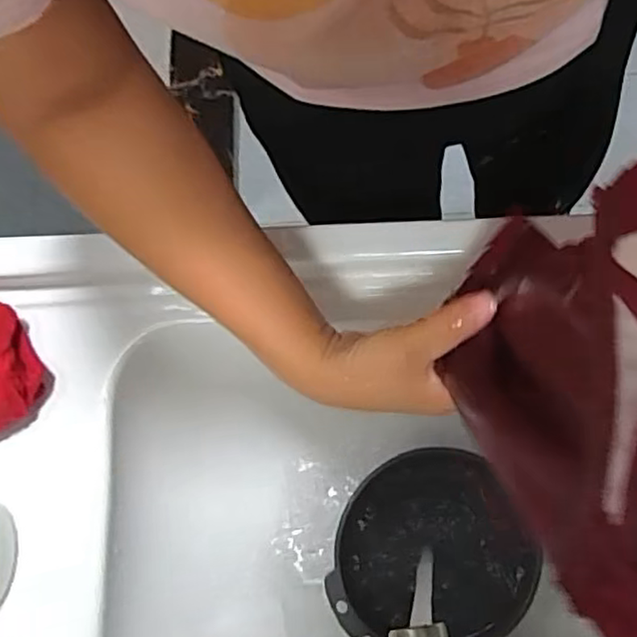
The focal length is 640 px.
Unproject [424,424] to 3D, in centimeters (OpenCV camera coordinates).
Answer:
(9.6, 9.4, 54.6)

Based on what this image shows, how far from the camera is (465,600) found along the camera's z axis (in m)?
0.48

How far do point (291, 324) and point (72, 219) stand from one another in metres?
0.43

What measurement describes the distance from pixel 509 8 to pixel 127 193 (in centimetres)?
20.6

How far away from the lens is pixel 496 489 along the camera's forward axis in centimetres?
51.2

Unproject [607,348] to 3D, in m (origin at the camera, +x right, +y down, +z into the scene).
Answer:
(0.091, 0.009, 0.186)

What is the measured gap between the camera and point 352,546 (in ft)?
1.72

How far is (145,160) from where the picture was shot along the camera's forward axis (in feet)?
1.18

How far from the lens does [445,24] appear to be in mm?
249

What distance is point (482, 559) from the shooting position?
49.3 cm

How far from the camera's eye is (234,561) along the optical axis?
0.55 metres

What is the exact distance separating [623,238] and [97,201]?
270mm

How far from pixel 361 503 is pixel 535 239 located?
286 mm

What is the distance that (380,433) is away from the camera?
0.55 metres

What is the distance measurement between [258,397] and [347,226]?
0.16 metres

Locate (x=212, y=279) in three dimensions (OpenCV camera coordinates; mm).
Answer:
(-51, -18, 376)

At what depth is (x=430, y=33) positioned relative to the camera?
0.833ft

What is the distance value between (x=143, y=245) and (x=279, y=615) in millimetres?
336
